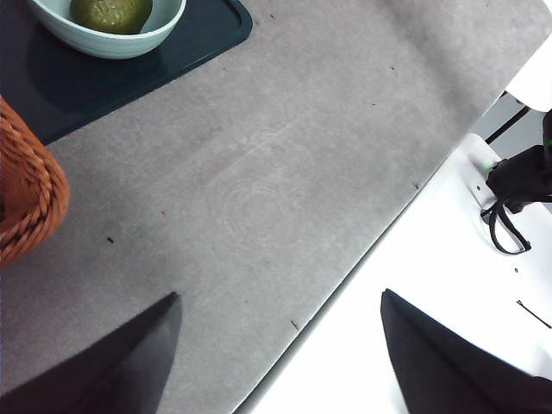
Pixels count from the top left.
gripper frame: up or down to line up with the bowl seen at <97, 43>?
Up.
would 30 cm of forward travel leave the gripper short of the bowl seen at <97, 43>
No.
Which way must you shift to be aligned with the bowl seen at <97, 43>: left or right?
Left.
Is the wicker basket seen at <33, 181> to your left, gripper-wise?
Yes.
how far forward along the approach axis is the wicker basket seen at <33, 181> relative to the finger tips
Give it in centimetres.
About 11 cm.
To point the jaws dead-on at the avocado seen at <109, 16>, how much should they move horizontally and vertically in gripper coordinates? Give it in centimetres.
Left 14 cm, then up 10 cm.
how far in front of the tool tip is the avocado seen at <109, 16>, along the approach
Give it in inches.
About 9 in.
